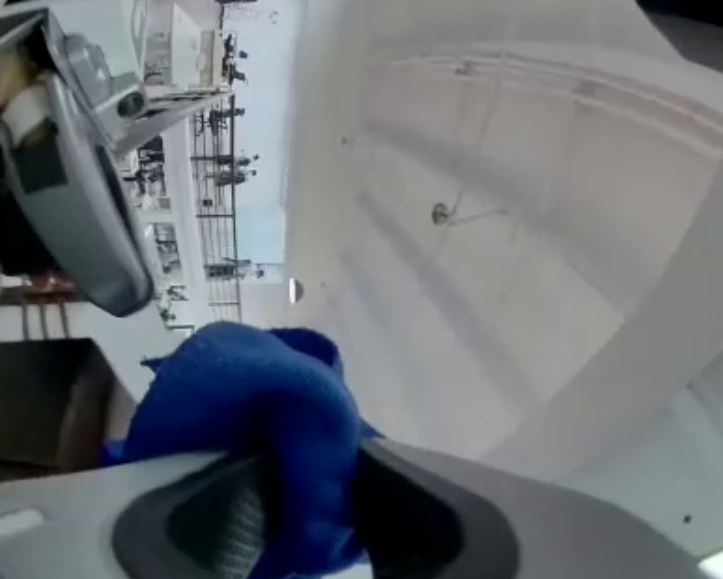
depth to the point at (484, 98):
243.8 centimeters
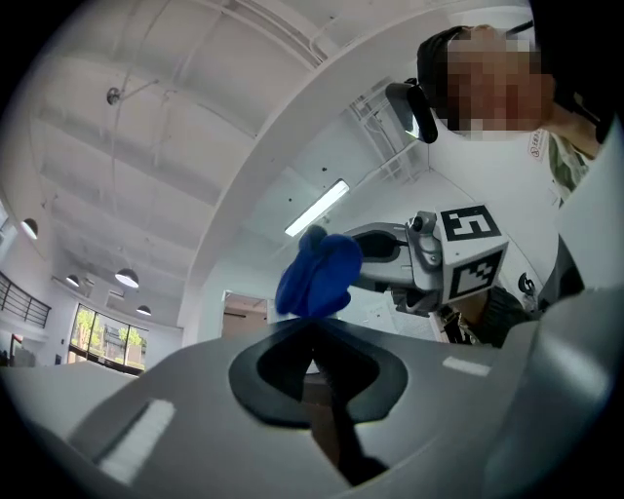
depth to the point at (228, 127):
147.5 centimeters
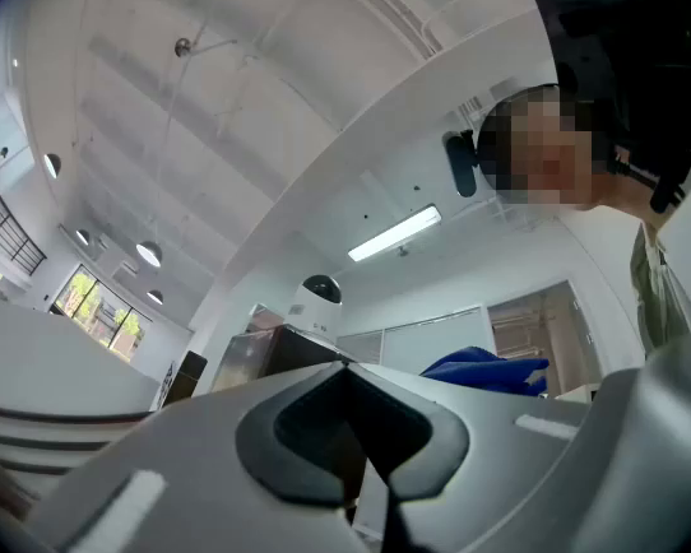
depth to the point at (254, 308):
272.2 centimeters
